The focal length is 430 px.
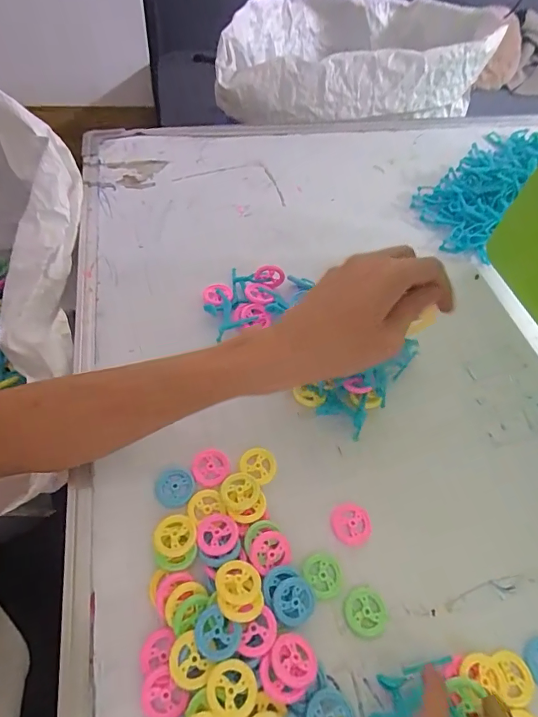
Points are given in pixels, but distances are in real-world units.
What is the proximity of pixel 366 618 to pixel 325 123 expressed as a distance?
1.947 feet

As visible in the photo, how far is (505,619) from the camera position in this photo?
0.997 feet

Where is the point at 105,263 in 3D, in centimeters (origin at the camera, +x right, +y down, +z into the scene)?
(-17.6, -10.2, 45.7)

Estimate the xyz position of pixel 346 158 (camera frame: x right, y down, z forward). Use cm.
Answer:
(10.0, -25.9, 55.8)

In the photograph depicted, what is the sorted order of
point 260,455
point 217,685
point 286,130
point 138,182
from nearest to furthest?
point 217,685, point 260,455, point 138,182, point 286,130

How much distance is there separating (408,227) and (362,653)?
431mm

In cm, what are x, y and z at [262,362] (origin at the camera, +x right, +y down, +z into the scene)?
(-0.4, 0.3, 26.8)

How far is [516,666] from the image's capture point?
0.952 feet

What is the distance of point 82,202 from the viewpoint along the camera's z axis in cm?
47.9

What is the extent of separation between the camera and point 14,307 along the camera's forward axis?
40.3 centimetres

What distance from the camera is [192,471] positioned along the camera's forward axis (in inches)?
13.24

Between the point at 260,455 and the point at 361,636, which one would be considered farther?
the point at 260,455

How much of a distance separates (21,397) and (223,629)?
20.6 centimetres

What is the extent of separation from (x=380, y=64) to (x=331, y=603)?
0.643m

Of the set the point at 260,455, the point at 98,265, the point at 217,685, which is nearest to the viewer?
the point at 217,685

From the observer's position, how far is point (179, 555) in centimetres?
29.5

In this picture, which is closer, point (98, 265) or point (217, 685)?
point (217, 685)

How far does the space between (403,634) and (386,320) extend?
8.57 inches

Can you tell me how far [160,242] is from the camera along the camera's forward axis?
48.4cm

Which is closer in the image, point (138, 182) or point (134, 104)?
point (138, 182)

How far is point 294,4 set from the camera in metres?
0.722

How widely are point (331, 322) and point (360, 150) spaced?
412mm

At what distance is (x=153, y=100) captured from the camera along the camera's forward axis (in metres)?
1.129
